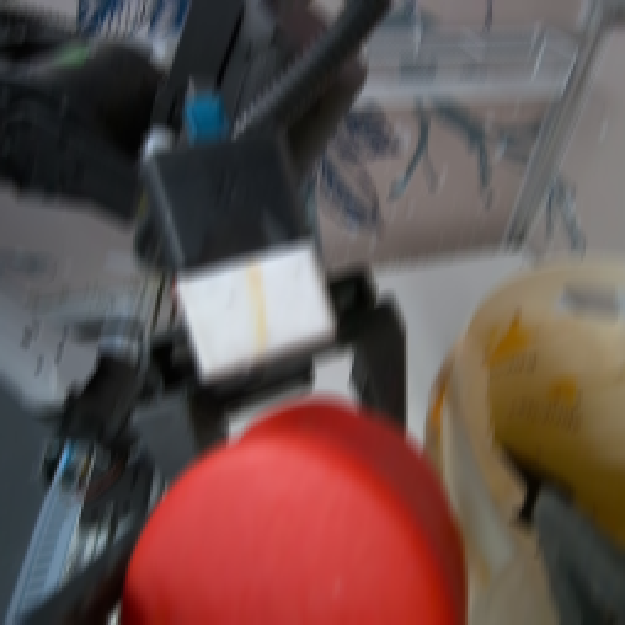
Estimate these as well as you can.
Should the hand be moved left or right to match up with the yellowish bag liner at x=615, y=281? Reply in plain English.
Relative to the gripper, the yellowish bag liner at x=615, y=281 is on the right.
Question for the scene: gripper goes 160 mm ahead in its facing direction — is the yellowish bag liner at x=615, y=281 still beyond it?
yes
